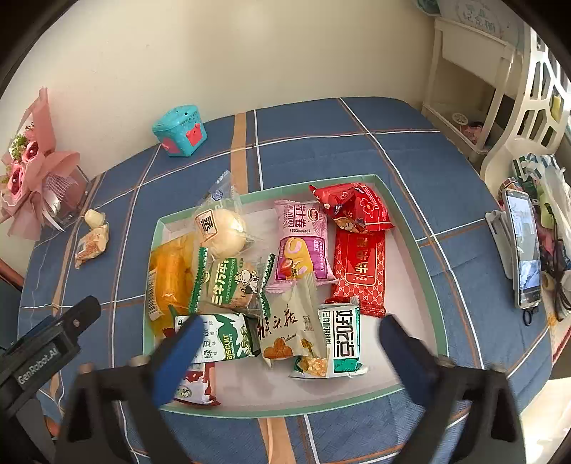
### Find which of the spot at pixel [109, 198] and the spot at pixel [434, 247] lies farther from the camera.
The spot at pixel [109, 198]

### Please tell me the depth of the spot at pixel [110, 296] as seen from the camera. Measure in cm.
24 centimetres

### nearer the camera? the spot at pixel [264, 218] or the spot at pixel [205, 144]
The spot at pixel [264, 218]

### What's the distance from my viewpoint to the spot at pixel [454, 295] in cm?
20 centimetres

